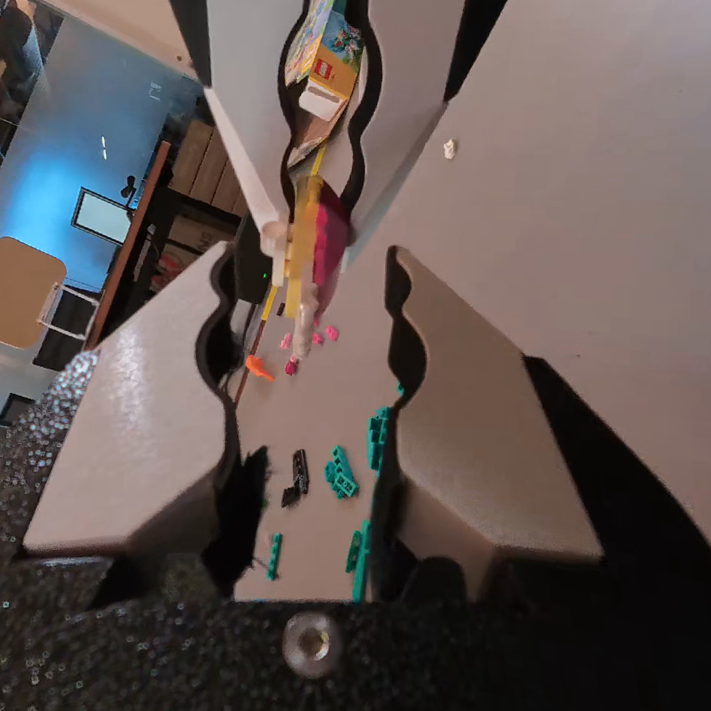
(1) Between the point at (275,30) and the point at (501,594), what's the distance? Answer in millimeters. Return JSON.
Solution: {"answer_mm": 129}
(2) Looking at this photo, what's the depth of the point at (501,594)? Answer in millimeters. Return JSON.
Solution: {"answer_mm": 69}
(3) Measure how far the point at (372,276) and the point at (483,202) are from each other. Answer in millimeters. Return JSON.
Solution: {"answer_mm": 118}
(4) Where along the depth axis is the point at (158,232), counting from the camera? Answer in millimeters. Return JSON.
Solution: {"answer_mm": 1704}
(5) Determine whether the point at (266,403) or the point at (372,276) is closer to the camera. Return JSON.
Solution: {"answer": "point at (372,276)"}
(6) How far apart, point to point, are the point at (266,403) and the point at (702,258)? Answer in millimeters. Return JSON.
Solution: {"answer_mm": 405}
